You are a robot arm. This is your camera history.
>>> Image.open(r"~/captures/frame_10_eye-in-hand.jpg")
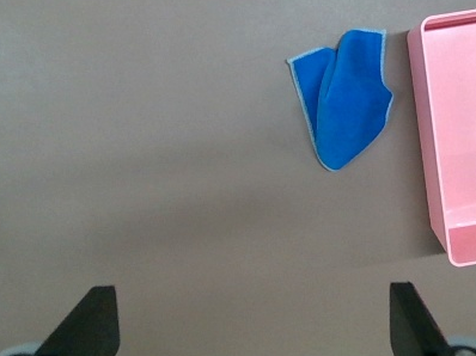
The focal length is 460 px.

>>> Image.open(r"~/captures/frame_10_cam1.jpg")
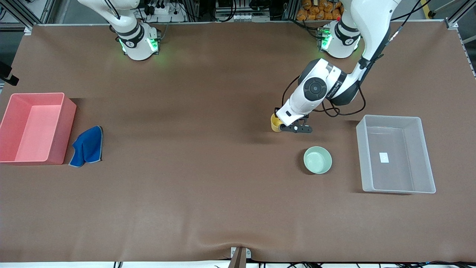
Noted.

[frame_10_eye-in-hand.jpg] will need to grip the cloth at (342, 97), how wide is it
12.1 centimeters

